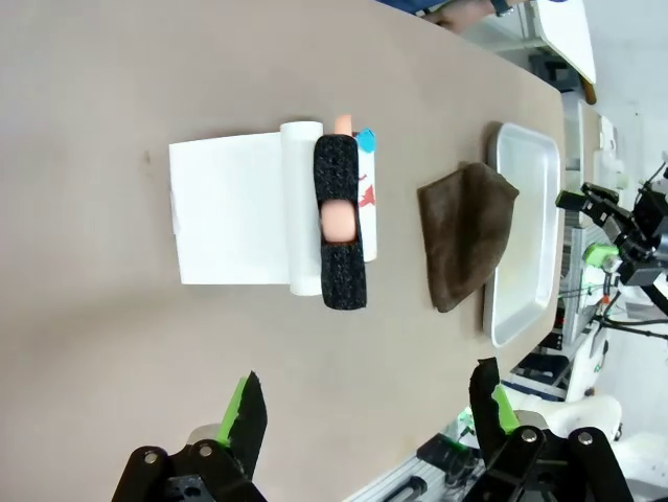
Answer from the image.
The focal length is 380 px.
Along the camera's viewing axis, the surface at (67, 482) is 8.3 inches out.
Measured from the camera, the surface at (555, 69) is 97.6 inches away.
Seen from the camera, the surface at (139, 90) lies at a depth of 8.9 inches.
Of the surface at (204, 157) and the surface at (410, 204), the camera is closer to the surface at (204, 157).
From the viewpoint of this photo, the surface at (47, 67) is 7.1 inches away.
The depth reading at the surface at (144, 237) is 9.7 inches.
